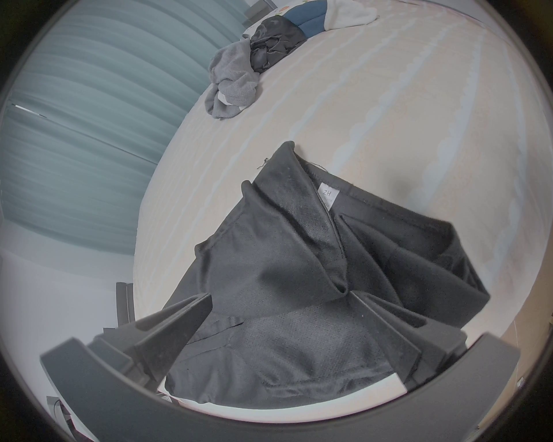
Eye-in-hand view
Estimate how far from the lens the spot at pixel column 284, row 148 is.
Roughly 15.7 centimeters from the viewpoint.
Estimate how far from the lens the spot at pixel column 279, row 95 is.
Roughly 21.0 centimeters from the viewpoint.
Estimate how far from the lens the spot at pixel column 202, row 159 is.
Roughly 31.6 centimeters from the viewpoint.
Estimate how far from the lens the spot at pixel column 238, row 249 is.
Roughly 16.9 centimeters from the viewpoint.
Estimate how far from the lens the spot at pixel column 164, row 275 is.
Roughly 31.6 centimeters from the viewpoint.
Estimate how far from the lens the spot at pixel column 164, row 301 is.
Roughly 30.1 centimeters from the viewpoint.
